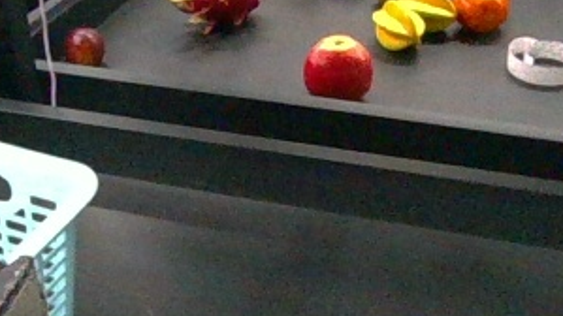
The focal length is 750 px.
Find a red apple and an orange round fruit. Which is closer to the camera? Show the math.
Red apple: pixel (337, 70), depth ≈ 97.8 cm
Orange round fruit: pixel (484, 8), depth ≈ 116.0 cm
Compare the depths: 97.8 < 116.0
Answer: red apple
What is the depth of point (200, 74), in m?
1.07
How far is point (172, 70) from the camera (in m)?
1.08
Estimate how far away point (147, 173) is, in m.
0.84
